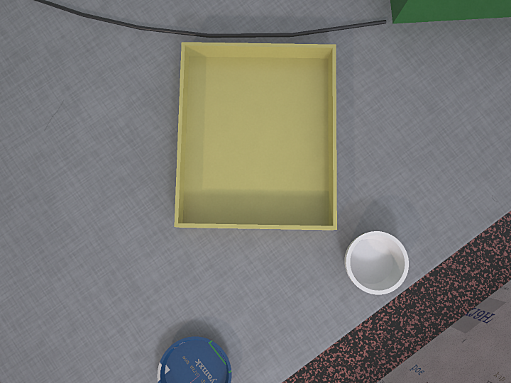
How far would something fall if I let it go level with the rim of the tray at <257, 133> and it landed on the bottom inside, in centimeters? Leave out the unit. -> 1.9
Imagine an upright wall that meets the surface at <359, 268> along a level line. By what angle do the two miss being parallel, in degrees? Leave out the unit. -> 90
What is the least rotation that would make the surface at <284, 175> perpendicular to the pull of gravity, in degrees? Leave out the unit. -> 0
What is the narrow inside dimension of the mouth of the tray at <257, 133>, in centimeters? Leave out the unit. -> 11.4
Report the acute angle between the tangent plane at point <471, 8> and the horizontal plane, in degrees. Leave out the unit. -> 90
